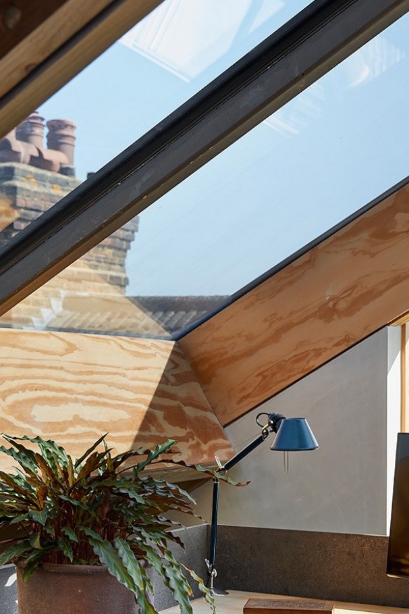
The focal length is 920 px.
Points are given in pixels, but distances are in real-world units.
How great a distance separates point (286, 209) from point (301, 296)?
33cm

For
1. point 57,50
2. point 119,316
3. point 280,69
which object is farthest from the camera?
point 119,316

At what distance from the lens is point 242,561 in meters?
2.80

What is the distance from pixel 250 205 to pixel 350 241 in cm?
37

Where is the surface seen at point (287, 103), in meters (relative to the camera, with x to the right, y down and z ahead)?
(0.20, -0.50, 2.29)

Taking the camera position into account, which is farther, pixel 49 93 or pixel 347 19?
pixel 347 19

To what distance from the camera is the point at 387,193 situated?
2.66 metres

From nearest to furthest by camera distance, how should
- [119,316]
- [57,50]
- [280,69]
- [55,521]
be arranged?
[57,50] → [55,521] → [280,69] → [119,316]

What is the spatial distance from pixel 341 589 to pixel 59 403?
0.99 meters

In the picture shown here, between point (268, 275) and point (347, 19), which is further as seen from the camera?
point (268, 275)

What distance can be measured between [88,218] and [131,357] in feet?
2.15

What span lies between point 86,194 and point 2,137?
0.70 metres

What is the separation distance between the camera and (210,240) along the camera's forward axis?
2.57 meters

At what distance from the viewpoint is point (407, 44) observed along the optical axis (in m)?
2.31

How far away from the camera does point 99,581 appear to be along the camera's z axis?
1.77 metres

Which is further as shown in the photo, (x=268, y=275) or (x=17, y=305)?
(x=268, y=275)

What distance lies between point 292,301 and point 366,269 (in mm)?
244

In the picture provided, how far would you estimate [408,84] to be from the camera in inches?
93.6

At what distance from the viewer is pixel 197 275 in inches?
106

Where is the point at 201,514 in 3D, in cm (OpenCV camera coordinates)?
(-1, 88, 385)

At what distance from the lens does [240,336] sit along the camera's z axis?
9.53ft

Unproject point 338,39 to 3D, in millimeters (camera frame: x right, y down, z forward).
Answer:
(305, -605, 2127)

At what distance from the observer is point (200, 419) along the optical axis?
3.03 metres
